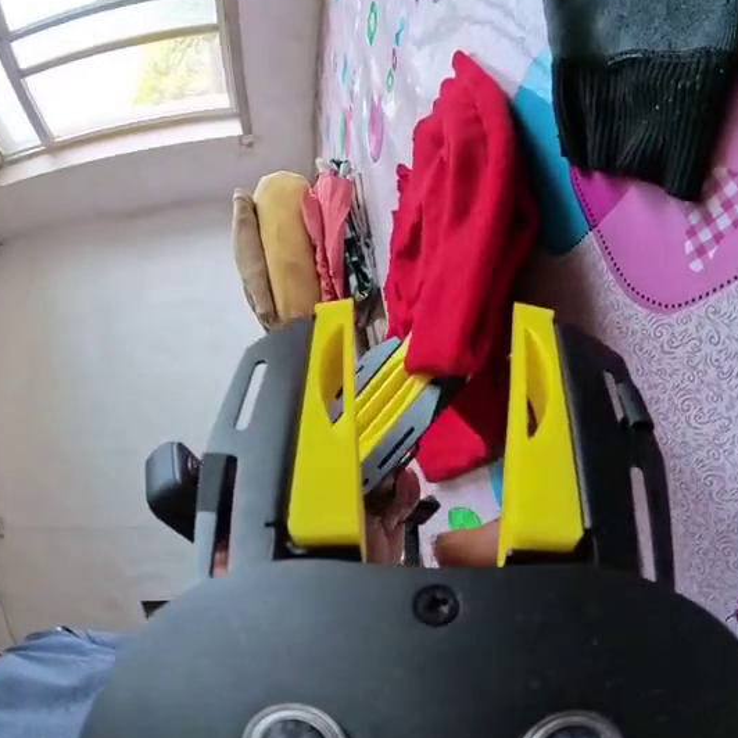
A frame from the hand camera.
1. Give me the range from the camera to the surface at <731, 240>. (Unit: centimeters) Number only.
13.3
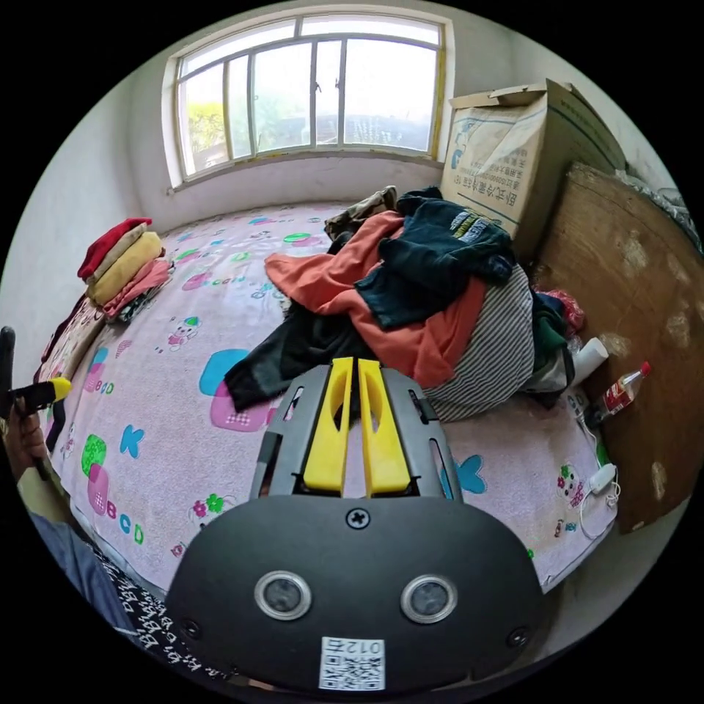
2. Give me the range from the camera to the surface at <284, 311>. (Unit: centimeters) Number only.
67.6
